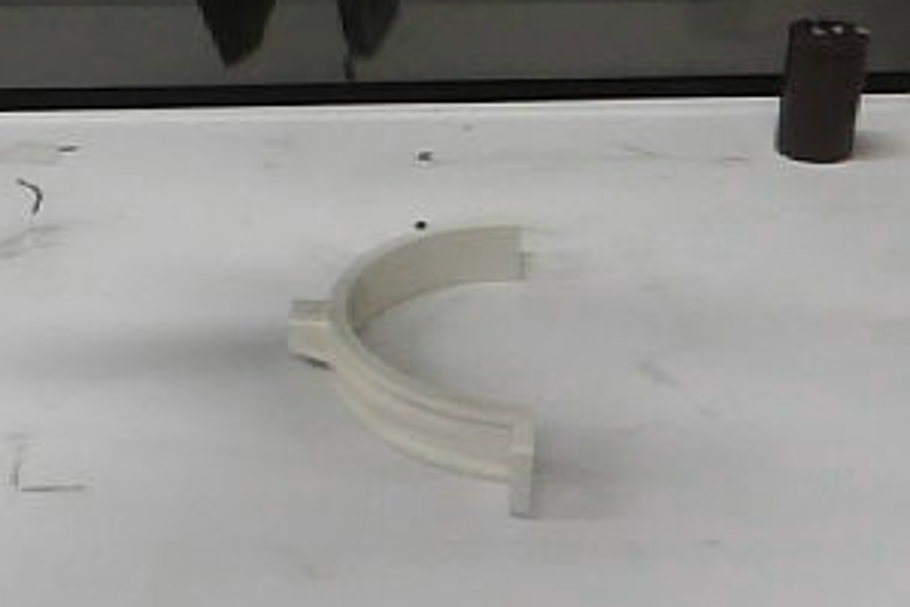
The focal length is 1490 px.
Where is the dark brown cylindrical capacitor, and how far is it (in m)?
(826, 59), 0.576 m
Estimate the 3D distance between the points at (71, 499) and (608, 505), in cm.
14.3
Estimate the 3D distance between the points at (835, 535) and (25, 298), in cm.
26.7
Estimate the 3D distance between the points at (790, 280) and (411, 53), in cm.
21.9
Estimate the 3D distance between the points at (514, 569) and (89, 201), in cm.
26.6
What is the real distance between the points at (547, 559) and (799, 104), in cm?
27.5
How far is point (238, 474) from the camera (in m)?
0.409
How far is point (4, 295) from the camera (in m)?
0.506
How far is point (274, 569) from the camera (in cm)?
37.3
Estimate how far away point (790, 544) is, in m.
0.380
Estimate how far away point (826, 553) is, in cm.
37.5
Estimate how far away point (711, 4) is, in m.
0.651
